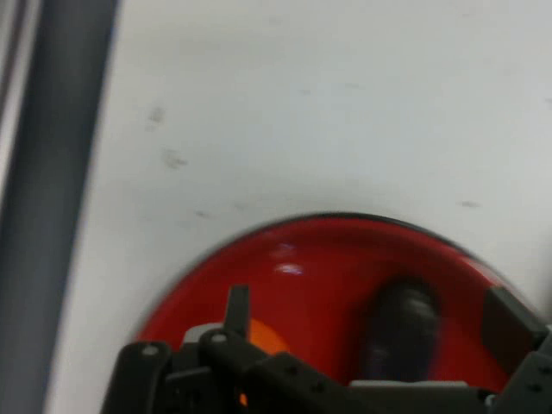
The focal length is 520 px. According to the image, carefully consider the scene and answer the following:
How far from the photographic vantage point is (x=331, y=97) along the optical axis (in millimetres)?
342

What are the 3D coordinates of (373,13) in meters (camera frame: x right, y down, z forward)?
(0.064, -0.129, 0.351)

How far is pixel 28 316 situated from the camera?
34.8 centimetres

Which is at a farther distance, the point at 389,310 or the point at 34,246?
the point at 34,246

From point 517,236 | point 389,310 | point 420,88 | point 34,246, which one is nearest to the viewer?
point 389,310

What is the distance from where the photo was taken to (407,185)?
12.63 inches

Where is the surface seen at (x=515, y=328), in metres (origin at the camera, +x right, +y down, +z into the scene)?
(0.066, 0.034, 0.146)

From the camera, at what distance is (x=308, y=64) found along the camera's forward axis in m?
0.351

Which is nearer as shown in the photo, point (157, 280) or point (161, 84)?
point (157, 280)

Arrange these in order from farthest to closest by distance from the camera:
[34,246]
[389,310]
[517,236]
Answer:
1. [34,246]
2. [517,236]
3. [389,310]

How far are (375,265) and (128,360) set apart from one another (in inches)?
8.14

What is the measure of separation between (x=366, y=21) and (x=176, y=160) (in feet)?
0.519

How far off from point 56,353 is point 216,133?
0.578 ft

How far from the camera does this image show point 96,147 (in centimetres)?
36.9

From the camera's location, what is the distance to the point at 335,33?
0.353 meters

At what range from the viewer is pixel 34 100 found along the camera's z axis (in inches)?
15.19

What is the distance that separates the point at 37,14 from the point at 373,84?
9.61 inches

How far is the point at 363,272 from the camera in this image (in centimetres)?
30.7

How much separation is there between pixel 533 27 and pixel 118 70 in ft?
0.912

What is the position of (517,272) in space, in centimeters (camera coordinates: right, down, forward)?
(13.7, 3.7, 29.9)

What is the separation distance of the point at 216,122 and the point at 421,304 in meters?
0.179

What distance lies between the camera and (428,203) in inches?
12.46
